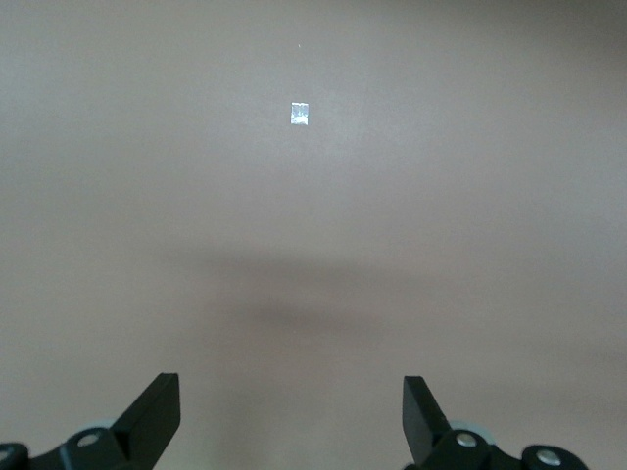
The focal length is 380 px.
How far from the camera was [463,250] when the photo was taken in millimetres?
571

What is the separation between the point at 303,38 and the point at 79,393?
64.9cm

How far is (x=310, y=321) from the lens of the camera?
1.922 ft

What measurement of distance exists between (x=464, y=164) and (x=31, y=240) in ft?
2.145

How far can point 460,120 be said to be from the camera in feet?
1.773

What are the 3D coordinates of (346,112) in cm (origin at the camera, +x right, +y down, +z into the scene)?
(4.2, -18.0, 53.6)

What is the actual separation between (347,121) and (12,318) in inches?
23.37

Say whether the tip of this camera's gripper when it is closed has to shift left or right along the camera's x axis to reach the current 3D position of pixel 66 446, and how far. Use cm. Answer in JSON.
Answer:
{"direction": "left", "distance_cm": 5.8}

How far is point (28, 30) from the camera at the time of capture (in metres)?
0.513

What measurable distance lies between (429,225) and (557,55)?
29.5 centimetres

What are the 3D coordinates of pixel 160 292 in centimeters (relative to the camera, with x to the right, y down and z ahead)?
(-24.0, 8.2, 58.2)

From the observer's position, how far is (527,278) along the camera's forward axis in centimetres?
58.1

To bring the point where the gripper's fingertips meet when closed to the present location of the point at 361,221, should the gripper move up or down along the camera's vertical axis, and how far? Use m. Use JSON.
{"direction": "up", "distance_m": 0.088}

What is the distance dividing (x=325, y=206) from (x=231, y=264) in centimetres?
16.7

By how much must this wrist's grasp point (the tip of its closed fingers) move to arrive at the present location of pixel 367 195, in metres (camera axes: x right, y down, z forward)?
(0.085, -0.126, 0.389)

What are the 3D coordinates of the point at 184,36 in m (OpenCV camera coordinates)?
(-0.182, -0.280, 0.521)

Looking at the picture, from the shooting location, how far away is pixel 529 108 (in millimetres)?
539

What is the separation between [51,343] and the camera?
595 millimetres

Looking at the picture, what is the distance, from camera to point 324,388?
0.605 metres

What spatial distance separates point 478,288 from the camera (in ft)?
1.908

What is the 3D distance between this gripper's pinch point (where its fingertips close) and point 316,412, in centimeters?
50.0

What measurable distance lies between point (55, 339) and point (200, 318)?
0.235 m
